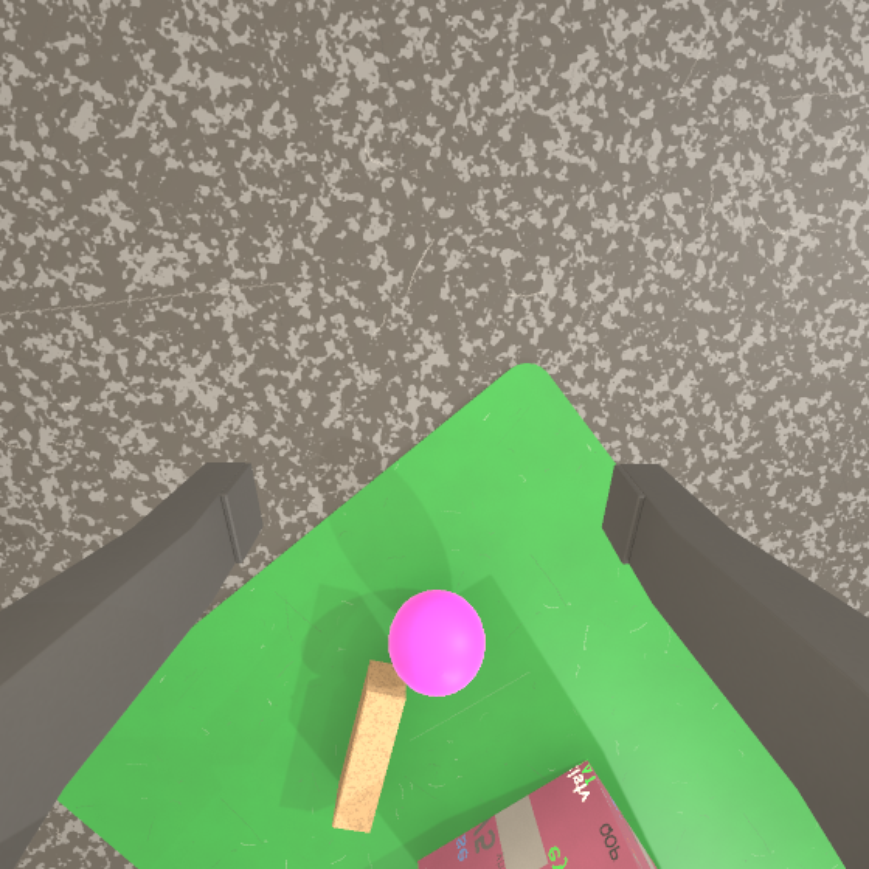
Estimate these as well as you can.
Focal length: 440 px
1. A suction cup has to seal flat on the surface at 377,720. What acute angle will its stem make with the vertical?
approx. 0°
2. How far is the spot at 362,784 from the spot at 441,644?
approx. 3.5 in
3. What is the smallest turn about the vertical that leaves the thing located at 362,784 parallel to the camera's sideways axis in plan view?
approx. 76°
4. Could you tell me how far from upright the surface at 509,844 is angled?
approx. 0°
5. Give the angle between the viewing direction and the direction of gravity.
approx. 9°
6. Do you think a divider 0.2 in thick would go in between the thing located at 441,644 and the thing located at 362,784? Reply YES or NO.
YES
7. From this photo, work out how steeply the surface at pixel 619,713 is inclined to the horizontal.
approx. 0°
